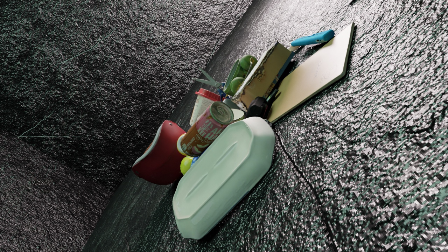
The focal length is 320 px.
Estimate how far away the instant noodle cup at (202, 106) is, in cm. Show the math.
Endpoints: (189, 123), (220, 97)
Physical size ~ 13.2 cm
Apparent size = sqrt((220 - 189)**2 + (123 - 97)**2) = 40 px
Depth = focal length * physical size / apparent size = 320 * 13.2 / 40 = 105.6 cm
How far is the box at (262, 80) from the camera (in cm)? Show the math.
Endpoints: (286, 47), (241, 109)
Physical size ~ 17.8 cm
Apparent size = sqrt((286 - 241)**2 + (109 - 47)**2) = 77 px
Depth = focal length * physical size / apparent size = 320 * 17.8 / 77 = 74.0 cm
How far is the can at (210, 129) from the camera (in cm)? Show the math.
Endpoints: (228, 106), (183, 152)
Physical size ~ 13.7 cm
Apparent size = sqrt((228 - 183)**2 + (152 - 106)**2) = 64 px
Depth = focal length * physical size / apparent size = 320 * 13.7 / 64 = 68.5 cm
